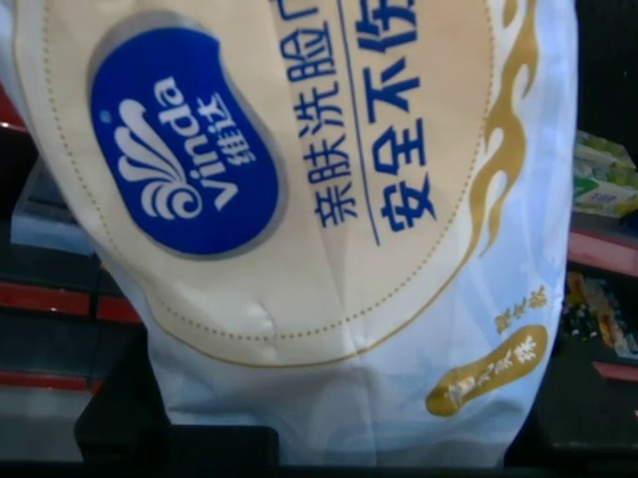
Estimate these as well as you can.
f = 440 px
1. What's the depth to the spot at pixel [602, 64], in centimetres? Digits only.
66.9
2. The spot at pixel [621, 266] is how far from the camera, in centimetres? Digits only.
55.9
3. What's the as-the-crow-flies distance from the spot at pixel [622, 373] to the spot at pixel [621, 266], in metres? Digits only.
0.686
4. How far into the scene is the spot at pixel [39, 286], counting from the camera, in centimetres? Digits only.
62.7
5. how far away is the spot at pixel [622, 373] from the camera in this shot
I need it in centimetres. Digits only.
106.8
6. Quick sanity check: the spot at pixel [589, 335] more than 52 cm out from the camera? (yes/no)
Yes
